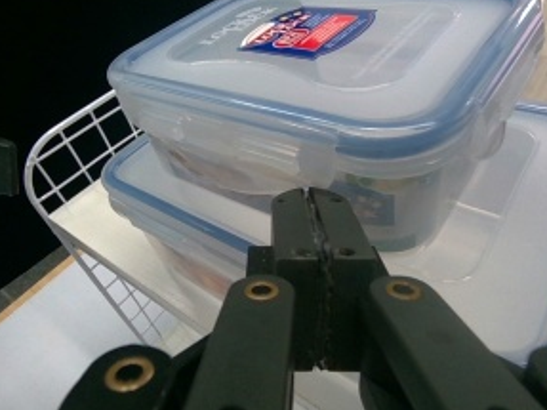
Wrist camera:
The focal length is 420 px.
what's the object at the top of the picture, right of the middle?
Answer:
a clear plastic container with a blue-edged lid
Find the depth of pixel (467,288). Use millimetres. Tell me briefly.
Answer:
Somewhere near 104 millimeters.
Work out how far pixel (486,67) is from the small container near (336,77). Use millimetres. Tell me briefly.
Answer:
Best guess: 38 millimeters.
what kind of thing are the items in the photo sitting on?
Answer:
a white wire rack or shelf
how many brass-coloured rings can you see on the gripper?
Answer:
there are three brass-coloured rings.
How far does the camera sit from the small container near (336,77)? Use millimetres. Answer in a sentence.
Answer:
I'd estimate 111 millimeters.
